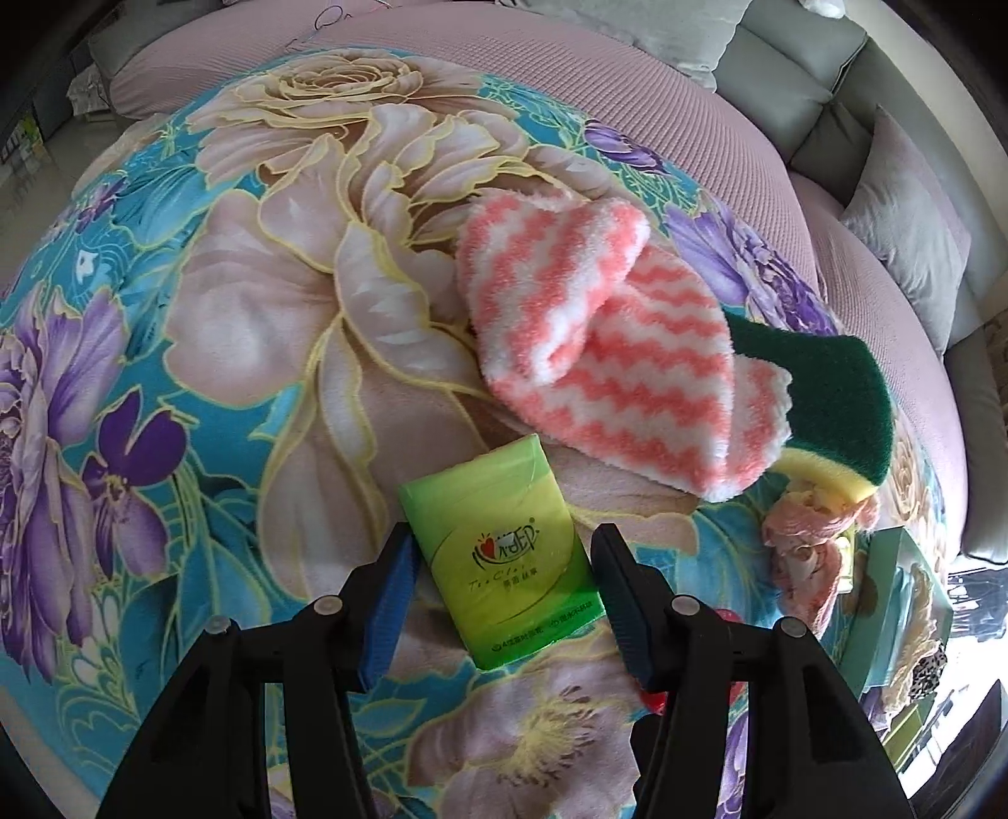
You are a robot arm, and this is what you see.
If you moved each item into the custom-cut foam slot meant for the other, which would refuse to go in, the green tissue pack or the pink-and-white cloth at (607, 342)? the pink-and-white cloth
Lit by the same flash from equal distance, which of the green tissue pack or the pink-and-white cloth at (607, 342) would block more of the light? the pink-and-white cloth
